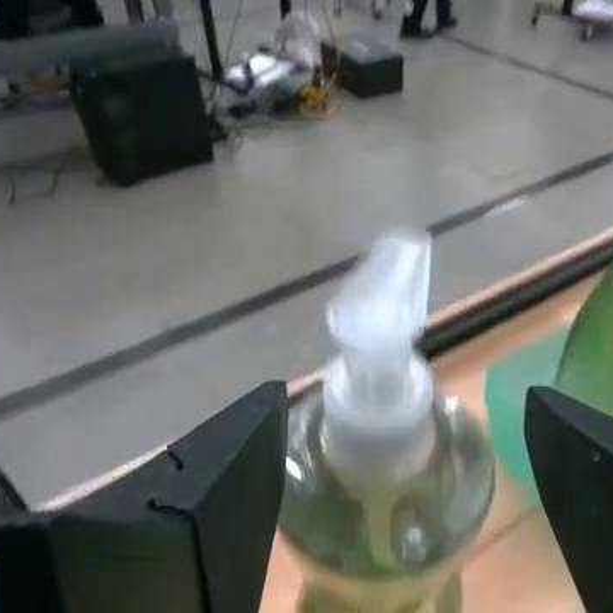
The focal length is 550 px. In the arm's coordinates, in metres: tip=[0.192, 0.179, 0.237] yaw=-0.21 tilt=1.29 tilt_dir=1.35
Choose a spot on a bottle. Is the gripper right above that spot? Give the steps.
Bottle: pixel (383, 494)
Spot straight below the gripper: (406, 481)
Error right in the image ≈ -0.005 m
Error up in the image ≈ 0.001 m
Image right, in the arm's axes = (cos(yaw), sin(yaw)) = (cos(-0.21), sin(-0.21)) = (0.978, -0.208)
Image up, in the arm's axes = (-sin(yaw), cos(yaw)) = (0.208, 0.978)
Move = error right · image right + error up · image up = -0.005 · (0.978, -0.208) + 0.001 · (0.208, 0.978) = (-0.005, 0.002) m
Target = tip + move = (0.192, 0.179) + (-0.005, 0.002) = (0.187, 0.181) m
Length of the move = √((-0.005)² + 0.002²) = 0.005 m
Lined up (within 0.02 m)? 0.005 < 0.02, so yes
